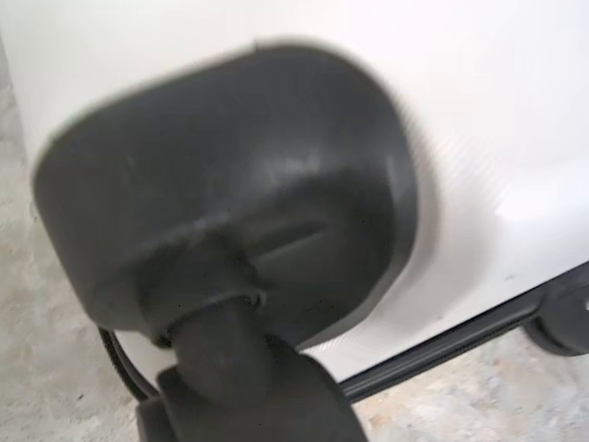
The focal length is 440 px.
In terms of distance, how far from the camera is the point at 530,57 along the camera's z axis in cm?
11.1

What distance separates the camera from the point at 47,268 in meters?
0.277

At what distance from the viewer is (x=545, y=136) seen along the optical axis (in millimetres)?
104

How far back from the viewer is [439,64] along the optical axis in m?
0.107

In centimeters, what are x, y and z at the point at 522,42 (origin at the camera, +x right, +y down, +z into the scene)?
(5.4, -3.9, 11.2)

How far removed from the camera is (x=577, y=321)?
29.4cm

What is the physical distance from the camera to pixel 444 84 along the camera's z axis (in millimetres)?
105

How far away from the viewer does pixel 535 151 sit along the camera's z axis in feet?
0.338

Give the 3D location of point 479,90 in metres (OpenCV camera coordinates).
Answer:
(0.042, -0.027, 0.106)

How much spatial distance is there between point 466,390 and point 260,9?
25.6 cm

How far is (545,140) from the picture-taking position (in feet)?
0.342

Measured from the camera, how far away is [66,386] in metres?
0.250

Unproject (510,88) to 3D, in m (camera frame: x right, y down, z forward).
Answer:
(0.049, -0.028, 0.107)
